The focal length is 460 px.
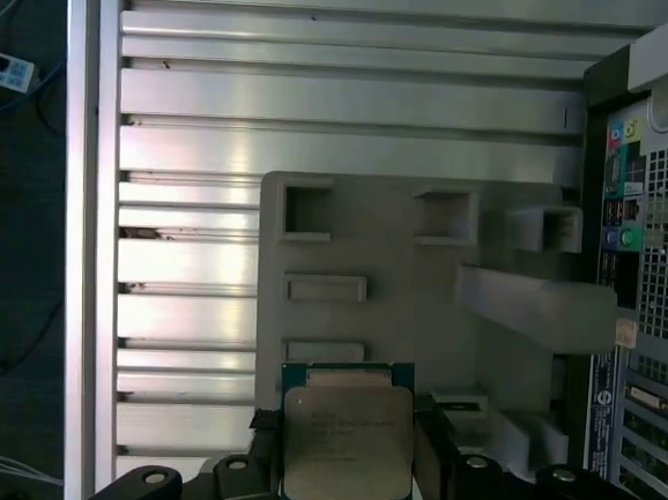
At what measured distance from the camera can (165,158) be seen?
319mm

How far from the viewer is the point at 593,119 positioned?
0.322m

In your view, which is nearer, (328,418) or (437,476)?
(437,476)

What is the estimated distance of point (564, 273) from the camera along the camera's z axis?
13.31 inches

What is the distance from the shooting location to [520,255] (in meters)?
0.334

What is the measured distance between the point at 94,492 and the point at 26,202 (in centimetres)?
100.5

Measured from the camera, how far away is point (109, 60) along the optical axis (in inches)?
12.29

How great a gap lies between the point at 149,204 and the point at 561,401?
1.099ft

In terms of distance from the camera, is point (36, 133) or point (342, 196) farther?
point (36, 133)

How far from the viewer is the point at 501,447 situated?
32.3cm

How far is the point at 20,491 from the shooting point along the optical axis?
3.718ft

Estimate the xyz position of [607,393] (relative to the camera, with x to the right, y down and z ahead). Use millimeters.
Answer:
(196, 103, 329)

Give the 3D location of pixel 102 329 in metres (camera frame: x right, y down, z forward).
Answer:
(-0.165, 0.057, 0.319)

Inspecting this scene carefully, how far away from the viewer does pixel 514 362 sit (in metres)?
0.338

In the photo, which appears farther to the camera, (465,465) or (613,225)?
(613,225)

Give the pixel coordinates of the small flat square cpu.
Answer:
(347, 456)

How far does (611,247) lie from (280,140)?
0.240m

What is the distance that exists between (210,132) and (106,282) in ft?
0.425

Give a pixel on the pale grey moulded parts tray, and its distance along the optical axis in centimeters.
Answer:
(378, 234), 32.5 centimeters
